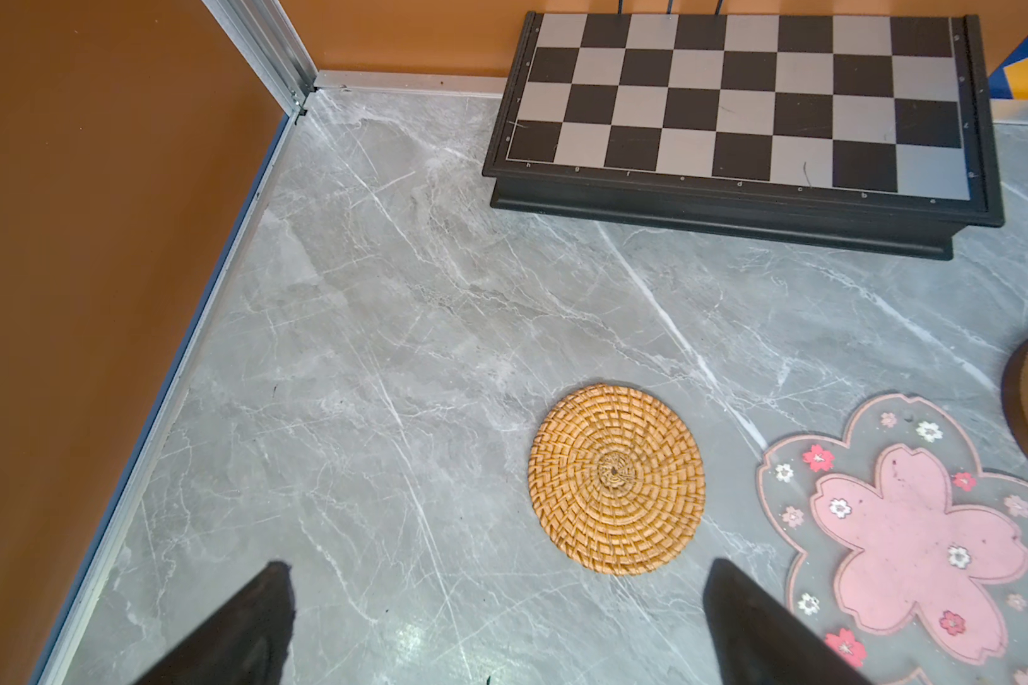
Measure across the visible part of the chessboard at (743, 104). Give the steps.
Physical size ≈ 16.0 cm
Opposite edges: (742, 234), (745, 15)
Size in the image = √((745 − 742)² + (234 − 15)²) = 219 px
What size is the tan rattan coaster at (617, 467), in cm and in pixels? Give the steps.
Physical size ≈ 10.7 cm
Opposite edges: (529, 480), (703, 480)
Size in the image = 703 − 529 = 174 px
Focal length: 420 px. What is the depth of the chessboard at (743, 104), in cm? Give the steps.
Depth = focal length × physical size / size in the image = 420 × 16.0 / 219 = 30.7 cm
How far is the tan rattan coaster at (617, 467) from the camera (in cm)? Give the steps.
Depth = focal length × physical size / size in the image = 420 × 10.7 / 174 = 25.8 cm
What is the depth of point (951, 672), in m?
0.215
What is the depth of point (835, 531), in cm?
24.2
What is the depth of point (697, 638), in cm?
23.7
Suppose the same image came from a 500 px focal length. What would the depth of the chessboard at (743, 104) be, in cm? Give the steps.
Depth = focal length × physical size / size in the image = 500 × 16.0 / 219 = 36.5 cm
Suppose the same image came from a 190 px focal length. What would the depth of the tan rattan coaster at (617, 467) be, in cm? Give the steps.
Depth = focal length × physical size / size in the image = 190 × 10.7 / 174 = 11.7 cm
